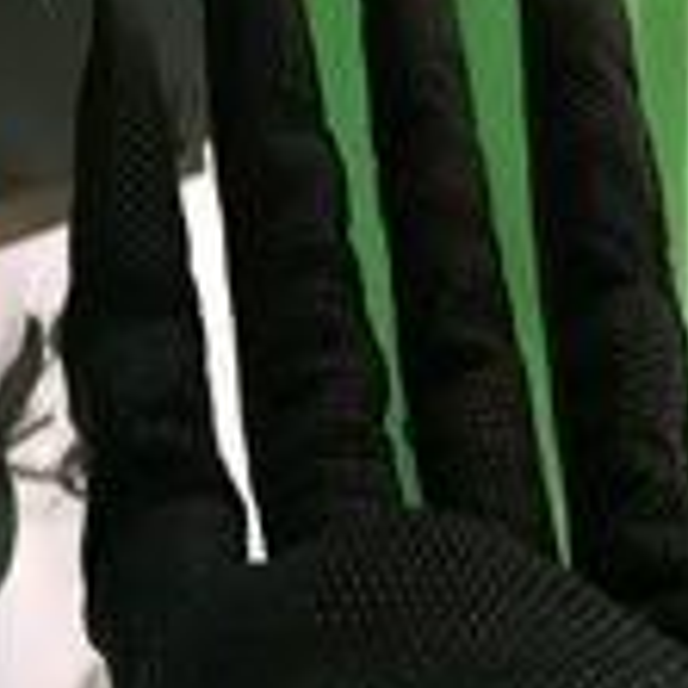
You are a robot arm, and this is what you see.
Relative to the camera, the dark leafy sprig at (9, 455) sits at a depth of 0.21m.
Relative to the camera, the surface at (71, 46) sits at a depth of 0.23m.
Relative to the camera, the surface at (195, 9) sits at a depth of 0.31m.
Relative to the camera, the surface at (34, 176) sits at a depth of 0.21m.
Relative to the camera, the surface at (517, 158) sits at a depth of 1.30m.
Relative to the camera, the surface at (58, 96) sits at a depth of 0.22m.
